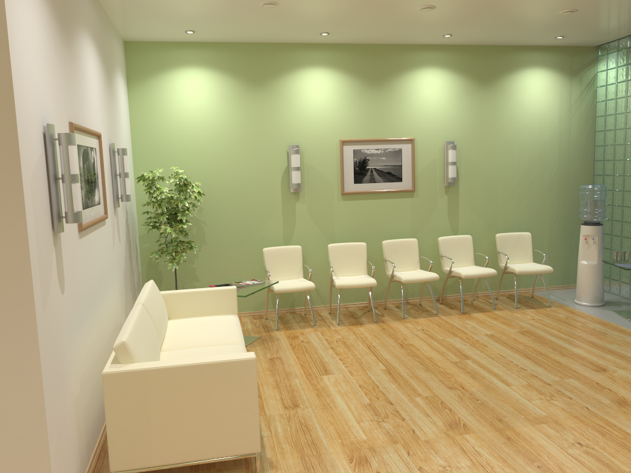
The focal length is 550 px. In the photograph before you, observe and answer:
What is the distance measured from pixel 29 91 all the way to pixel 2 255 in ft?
2.66

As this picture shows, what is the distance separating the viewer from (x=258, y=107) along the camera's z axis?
6.68 metres

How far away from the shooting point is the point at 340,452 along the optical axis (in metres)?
3.57

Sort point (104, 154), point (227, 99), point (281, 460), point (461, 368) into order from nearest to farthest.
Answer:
point (281, 460) → point (104, 154) → point (461, 368) → point (227, 99)

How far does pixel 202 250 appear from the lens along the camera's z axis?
675cm

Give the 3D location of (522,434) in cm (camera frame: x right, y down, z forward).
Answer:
(141, 134, 373)

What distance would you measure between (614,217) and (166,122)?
592cm

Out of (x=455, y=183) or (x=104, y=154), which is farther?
(x=455, y=183)

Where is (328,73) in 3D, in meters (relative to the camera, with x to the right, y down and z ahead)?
(0.16, -2.02, 6.80)

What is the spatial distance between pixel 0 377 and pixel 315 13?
4309mm

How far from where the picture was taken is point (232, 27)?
19.2 feet

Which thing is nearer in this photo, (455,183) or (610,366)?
(610,366)

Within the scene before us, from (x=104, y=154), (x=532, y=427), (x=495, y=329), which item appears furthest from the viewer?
(x=495, y=329)

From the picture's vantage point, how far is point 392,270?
6988 millimetres

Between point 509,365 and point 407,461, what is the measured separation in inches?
77.0

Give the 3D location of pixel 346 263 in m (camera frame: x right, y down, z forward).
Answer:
(0.38, 0.34, 6.88)

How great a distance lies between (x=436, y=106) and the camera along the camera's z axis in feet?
23.4

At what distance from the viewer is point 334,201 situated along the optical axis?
23.0ft

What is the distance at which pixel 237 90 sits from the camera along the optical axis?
6.61 metres

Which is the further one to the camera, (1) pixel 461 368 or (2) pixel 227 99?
(2) pixel 227 99

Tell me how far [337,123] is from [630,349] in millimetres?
4062

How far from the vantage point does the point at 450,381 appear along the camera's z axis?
15.3 ft

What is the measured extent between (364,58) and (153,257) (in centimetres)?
358
